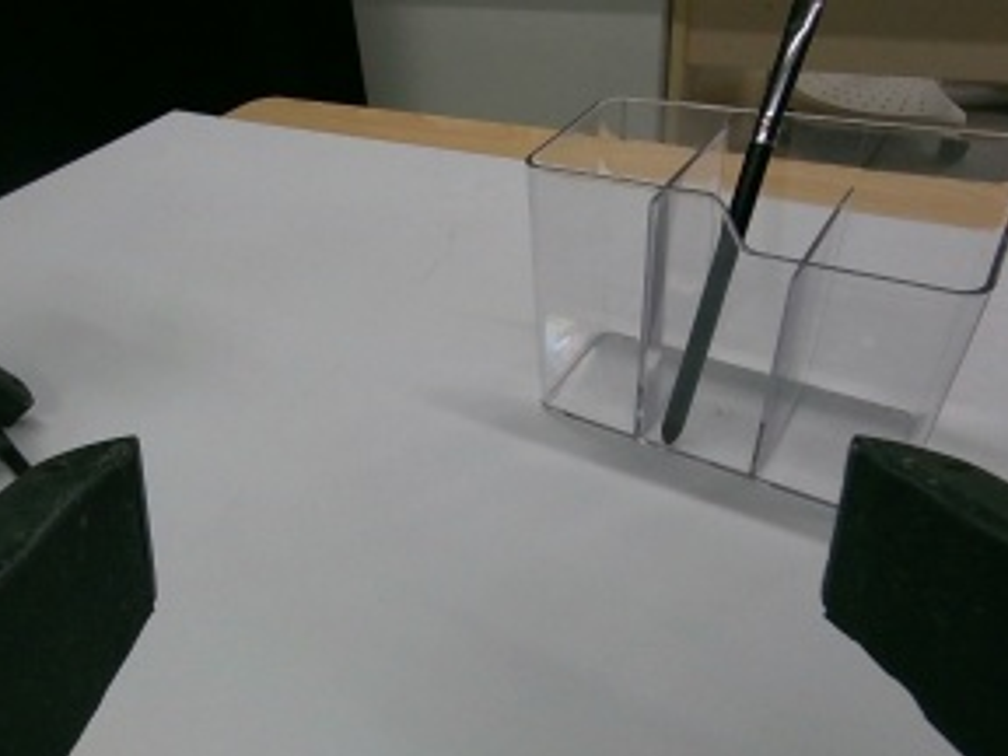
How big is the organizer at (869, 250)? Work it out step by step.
Actual span ≈ 12.4 cm
Edges: (536, 281), (975, 323)
Span in the image = √((975 − 536)² + (323 − 281)²) = 441 px
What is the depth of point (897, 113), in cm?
153.7
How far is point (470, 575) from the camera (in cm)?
24.6
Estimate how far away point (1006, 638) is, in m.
0.073
